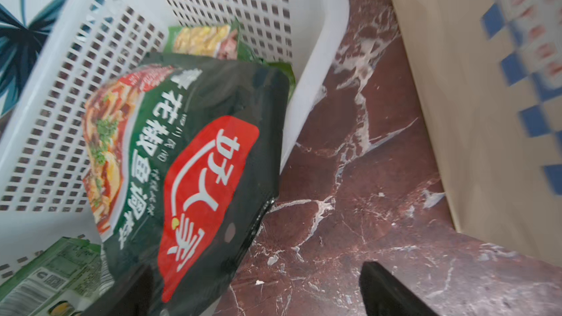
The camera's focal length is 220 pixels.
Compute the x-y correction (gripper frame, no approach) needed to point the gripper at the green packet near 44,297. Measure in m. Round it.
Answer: 0.19 metres to the left; 0.12 metres down
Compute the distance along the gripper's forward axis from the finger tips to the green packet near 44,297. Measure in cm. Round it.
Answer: approximately 6 centimetres
